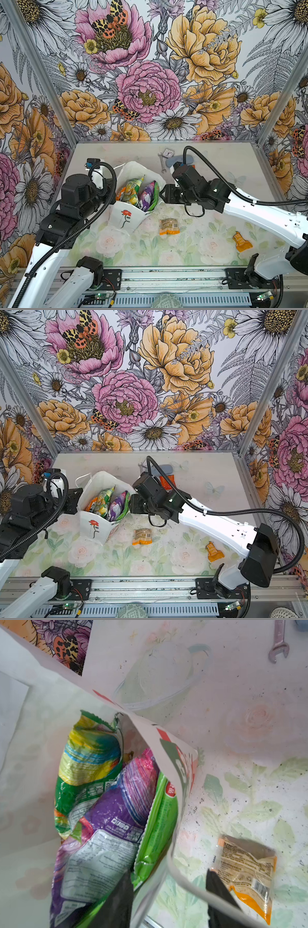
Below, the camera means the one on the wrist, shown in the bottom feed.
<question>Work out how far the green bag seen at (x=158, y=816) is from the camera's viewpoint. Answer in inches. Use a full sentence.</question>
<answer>The depth at the green bag seen at (x=158, y=816) is 5.0 inches.</answer>
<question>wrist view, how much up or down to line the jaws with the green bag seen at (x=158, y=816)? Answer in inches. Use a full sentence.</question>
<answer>According to the wrist camera, the green bag seen at (x=158, y=816) sits relative to the claw's center line at 0.4 inches up.</answer>
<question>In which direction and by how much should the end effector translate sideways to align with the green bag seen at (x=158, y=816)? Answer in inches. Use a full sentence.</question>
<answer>Compared with the fingertips, the green bag seen at (x=158, y=816) sits off to the side by 0.2 inches left.</answer>
